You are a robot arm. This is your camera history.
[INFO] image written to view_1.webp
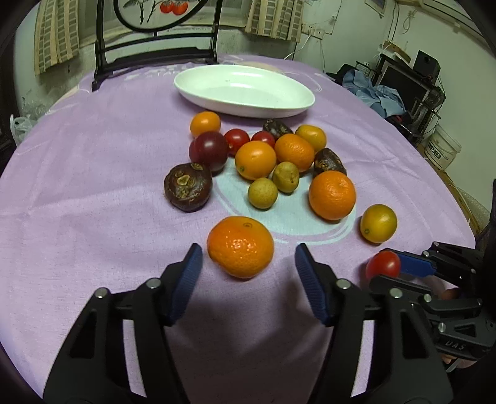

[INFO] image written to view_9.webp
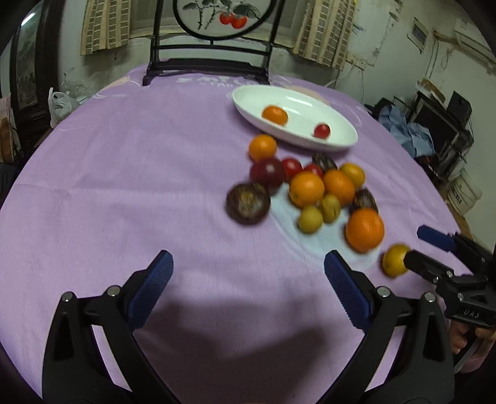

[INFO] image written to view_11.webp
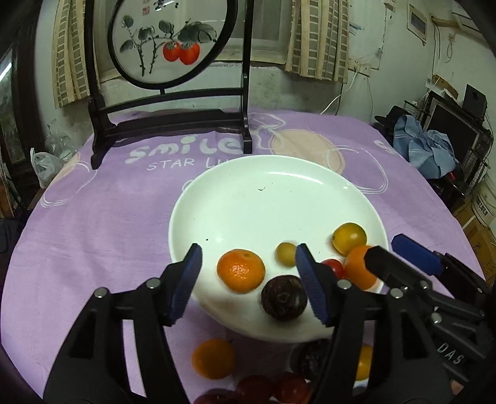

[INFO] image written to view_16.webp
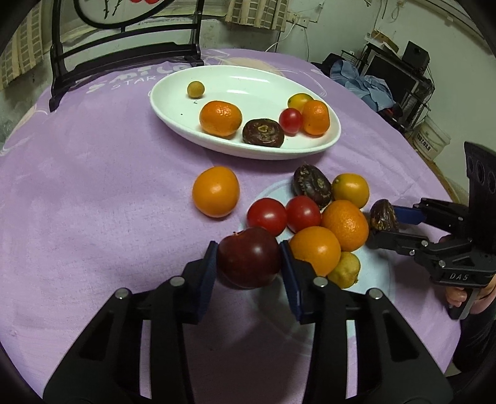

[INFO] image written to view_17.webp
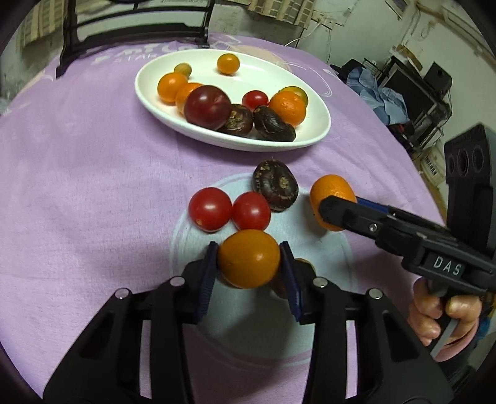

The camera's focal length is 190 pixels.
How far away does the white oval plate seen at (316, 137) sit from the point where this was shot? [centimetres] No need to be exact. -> 18
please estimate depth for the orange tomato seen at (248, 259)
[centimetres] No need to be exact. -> 10
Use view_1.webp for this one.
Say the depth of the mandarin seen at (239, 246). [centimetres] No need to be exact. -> 11
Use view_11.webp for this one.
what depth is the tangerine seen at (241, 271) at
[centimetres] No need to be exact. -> 15
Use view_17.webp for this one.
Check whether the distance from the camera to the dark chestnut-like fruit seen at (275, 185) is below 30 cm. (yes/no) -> Yes.
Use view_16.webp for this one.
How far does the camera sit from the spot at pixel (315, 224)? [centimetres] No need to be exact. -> 14
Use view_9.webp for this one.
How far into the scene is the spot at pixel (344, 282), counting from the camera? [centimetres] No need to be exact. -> 8
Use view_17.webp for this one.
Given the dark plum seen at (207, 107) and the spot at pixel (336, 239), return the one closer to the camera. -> dark plum seen at (207, 107)
